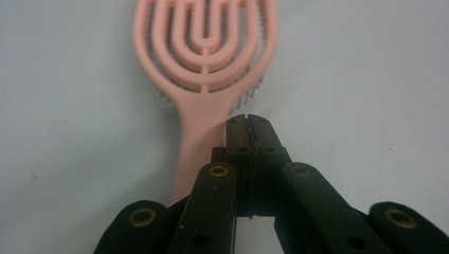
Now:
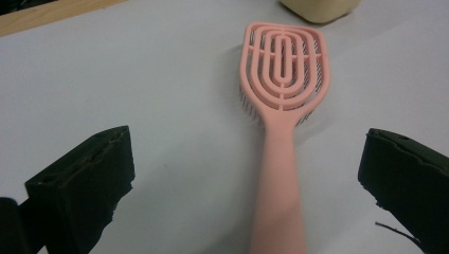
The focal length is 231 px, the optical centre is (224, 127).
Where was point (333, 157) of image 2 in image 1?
hidden
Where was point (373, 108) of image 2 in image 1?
[343, 85]
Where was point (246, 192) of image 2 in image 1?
hidden
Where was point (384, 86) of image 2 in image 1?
[360, 54]
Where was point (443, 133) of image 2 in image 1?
[422, 121]
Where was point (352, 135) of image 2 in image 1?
[313, 125]
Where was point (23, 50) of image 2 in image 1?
out of view
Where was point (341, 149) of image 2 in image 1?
[297, 145]
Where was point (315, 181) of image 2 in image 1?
hidden
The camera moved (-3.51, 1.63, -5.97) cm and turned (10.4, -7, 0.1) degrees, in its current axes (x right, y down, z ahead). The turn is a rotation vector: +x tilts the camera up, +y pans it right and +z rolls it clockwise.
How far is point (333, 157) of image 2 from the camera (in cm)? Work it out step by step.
Same point in image 1: hidden, so can't triangulate
Estimated depth ≈ 18.0 cm
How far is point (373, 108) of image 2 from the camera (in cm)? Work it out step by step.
Same point in image 1: (343, 85)
Lens distortion: small
With the camera's turn undone = (343, 85) rotated by (-10.4, 7, -0.1) degrees = (379, 126)
Parallax in y = 126 − 108 = 18 px
Pixels from centre = 126 − 127 = -1 px
Depth = (focal length × move down − pixels from centre × move ahead) ÷ parallax = (231 × 1.63 − (-1) × (-5.97)) ÷ 18 = (376.53 − 5.97) ÷ 18 = 370.56 ÷ 18 = 20.6 cm
